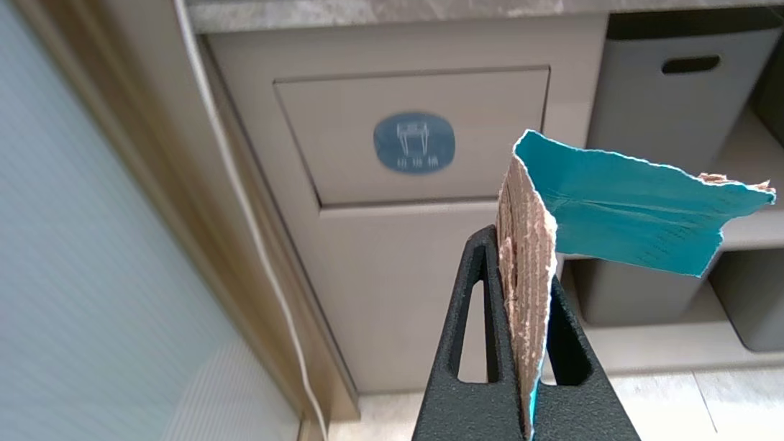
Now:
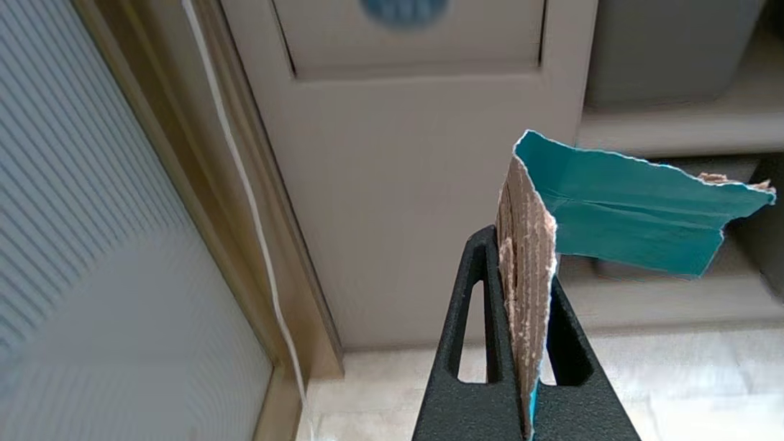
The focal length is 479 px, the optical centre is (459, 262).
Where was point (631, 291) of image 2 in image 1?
[616, 337]
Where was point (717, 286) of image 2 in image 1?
[693, 333]
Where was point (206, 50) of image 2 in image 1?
[252, 215]
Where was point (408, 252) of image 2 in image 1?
[417, 326]
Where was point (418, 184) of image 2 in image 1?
[427, 280]
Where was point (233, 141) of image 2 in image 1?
[272, 272]
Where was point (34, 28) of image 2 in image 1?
[129, 239]
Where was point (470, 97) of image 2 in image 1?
[473, 222]
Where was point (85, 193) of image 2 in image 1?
[166, 350]
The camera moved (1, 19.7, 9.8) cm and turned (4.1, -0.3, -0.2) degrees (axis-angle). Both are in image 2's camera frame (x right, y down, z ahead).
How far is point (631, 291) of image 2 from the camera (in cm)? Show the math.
Match in image 1: (616, 337)
Lens distortion: small
Corrected for the turn = (616, 337) rotated by (-4.1, 0.3, 0.2) degrees = (621, 373)
Disparity in y = 373 - 291 = 82 px
Pixels from centre = 373 - 262 = 111 px
Depth = (focal length * move down - pixels from centre * move ahead) / disparity = (479 * 19.7 - 111 * 9.8) / 82 = (9436.3 - 1087.8) / 82 = 8348.5 / 82 = 101.8 cm
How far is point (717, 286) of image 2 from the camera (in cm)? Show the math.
Match in image 1: (693, 333)
Lens distortion: small
Corrected for the turn = (693, 333) rotated by (-4.1, 0.3, 0.2) degrees = (699, 370)
Disparity in y = 370 - 286 = 84 px
Pixels from centre = 370 - 262 = 108 px
Depth = (focal length * move down - pixels from centre * move ahead) / disparity = (479 * 19.7 - 108 * 9.8) / 84 = (9436.3 - 1058.4) / 84 = 8377.9 / 84 = 99.7 cm
